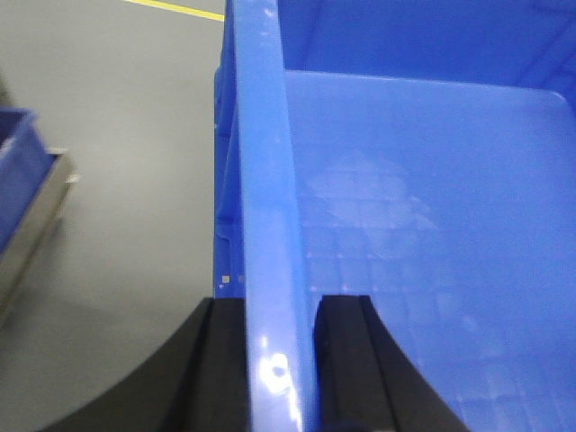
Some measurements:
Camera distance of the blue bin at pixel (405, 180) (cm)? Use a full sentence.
The depth of the blue bin at pixel (405, 180) is 33.2 centimetres.
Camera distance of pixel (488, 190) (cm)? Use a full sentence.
The depth of pixel (488, 190) is 33.7 centimetres.
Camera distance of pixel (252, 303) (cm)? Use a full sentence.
The depth of pixel (252, 303) is 9.9 centimetres.
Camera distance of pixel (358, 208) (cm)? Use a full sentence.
The depth of pixel (358, 208) is 30.3 centimetres.
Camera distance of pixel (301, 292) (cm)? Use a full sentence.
The depth of pixel (301, 292) is 9.9 centimetres.
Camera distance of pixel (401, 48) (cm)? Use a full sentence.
The depth of pixel (401, 48) is 35.0 centimetres.
